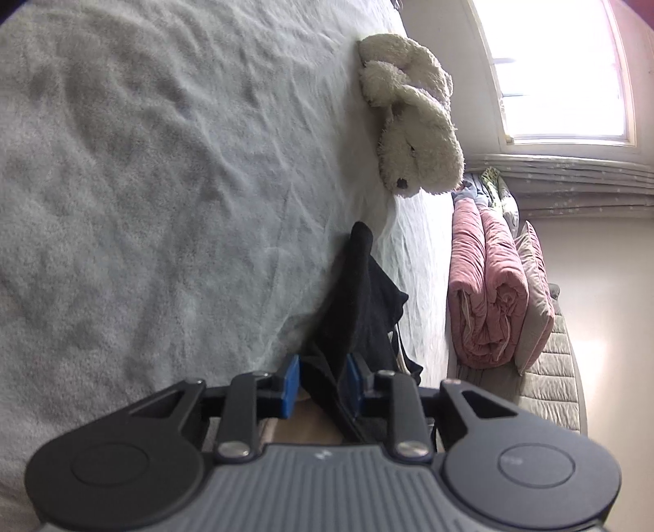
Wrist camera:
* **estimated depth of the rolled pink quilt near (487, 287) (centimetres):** 97.6
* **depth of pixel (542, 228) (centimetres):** 200.9
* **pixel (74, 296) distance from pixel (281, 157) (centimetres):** 14.4
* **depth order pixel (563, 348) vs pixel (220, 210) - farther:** pixel (563, 348)
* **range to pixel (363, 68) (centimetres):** 33.6
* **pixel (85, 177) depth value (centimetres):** 7.6
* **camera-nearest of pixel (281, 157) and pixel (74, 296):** pixel (74, 296)
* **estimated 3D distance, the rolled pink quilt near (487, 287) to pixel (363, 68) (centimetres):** 88.1
